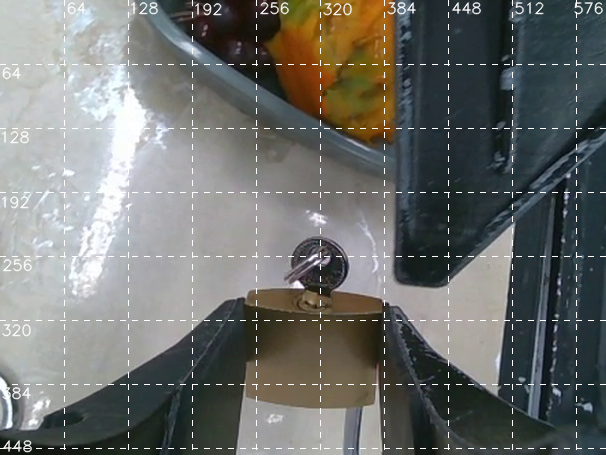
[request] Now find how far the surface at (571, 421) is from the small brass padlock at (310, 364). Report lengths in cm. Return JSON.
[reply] {"result_cm": 30.8}
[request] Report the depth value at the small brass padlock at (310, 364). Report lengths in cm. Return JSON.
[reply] {"result_cm": 13.7}
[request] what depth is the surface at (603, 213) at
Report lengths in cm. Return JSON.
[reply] {"result_cm": 40.0}
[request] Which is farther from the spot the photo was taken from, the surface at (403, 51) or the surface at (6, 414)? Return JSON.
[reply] {"result": "surface at (6, 414)"}
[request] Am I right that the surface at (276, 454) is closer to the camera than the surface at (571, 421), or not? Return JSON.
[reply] {"result": true}
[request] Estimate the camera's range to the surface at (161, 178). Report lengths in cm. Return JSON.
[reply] {"result_cm": 31.3}
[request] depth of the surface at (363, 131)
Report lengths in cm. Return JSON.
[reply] {"result_cm": 28.5}
